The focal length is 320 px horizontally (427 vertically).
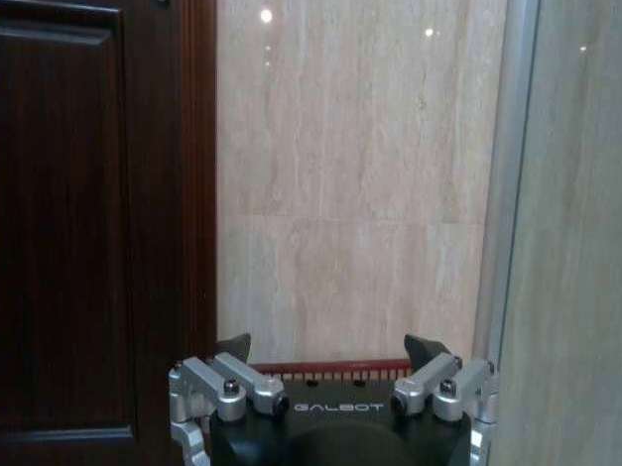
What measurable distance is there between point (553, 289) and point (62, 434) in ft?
3.347

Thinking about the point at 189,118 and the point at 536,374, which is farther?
the point at 536,374

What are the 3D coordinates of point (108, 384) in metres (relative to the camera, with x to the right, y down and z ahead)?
(-0.414, 0.232, 0.651)

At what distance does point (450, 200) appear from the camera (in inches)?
23.53

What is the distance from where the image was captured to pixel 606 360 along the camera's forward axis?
0.637m

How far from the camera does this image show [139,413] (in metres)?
0.664

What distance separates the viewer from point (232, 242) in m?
0.558

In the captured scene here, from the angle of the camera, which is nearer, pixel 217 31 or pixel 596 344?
pixel 217 31

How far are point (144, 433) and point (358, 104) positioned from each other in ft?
2.168

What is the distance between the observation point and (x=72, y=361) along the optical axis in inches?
25.17

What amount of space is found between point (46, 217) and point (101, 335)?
19.8 cm

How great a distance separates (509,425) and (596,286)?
27.1 cm

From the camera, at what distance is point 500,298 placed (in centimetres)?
60.5

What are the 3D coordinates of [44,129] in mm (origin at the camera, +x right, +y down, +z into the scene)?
(-486, -142, 583)

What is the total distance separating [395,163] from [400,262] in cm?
13.7

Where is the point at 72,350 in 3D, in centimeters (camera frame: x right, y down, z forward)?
(-47.7, 17.7, 63.7)

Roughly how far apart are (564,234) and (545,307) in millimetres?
113

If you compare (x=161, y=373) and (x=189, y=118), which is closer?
(x=189, y=118)

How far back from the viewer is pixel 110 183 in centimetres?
61.0

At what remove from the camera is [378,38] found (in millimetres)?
551

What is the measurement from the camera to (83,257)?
620mm
